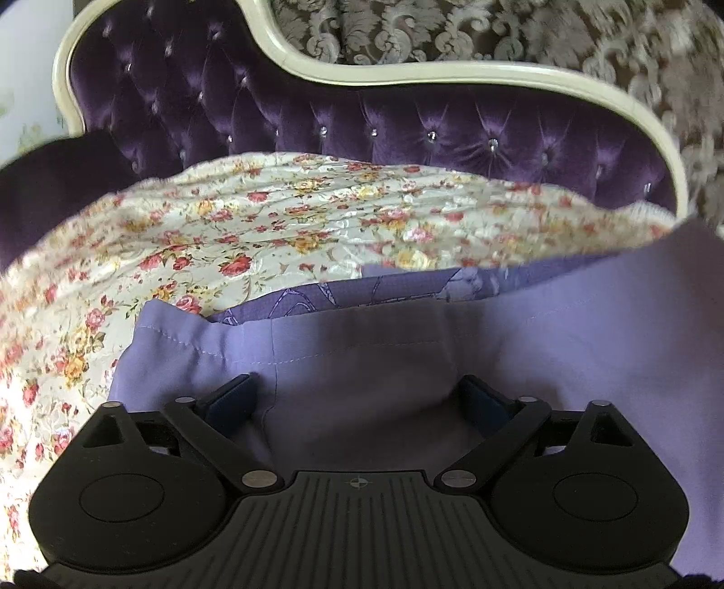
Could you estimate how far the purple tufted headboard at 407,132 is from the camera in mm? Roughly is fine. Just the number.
469
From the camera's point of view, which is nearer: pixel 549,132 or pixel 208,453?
pixel 208,453
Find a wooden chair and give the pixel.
no wooden chair visible
